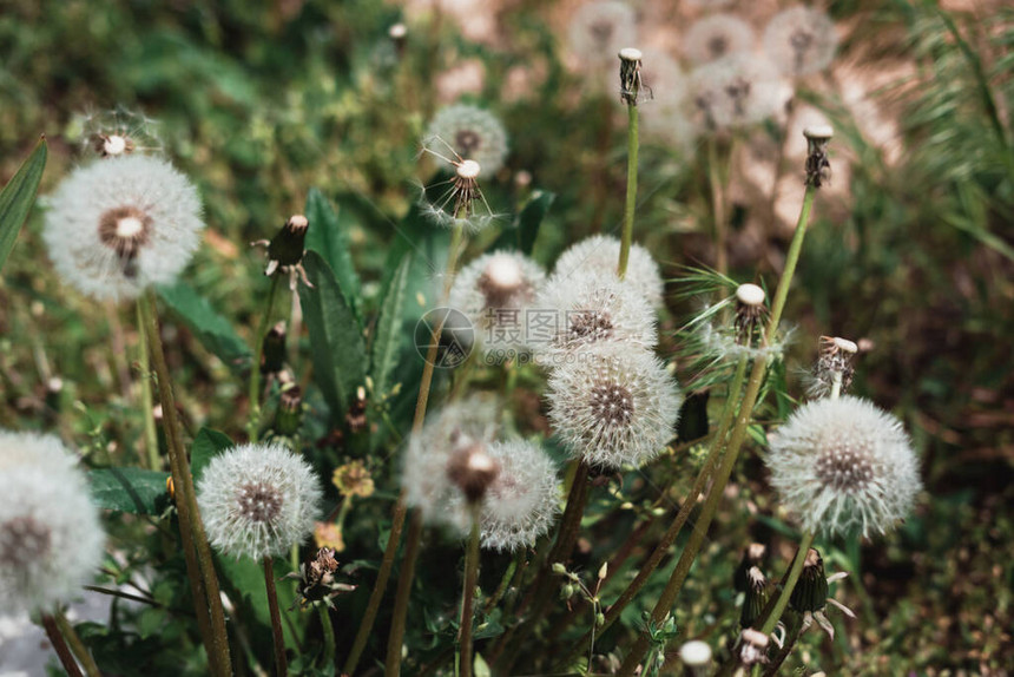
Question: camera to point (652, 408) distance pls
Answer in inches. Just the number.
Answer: 16.0

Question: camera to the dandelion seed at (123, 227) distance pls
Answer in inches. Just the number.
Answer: 14.4

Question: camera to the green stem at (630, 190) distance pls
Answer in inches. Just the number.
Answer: 16.5

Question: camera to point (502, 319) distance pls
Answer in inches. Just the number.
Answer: 16.8

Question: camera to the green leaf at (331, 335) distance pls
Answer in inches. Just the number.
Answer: 19.4

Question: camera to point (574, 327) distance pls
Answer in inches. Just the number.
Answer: 16.5

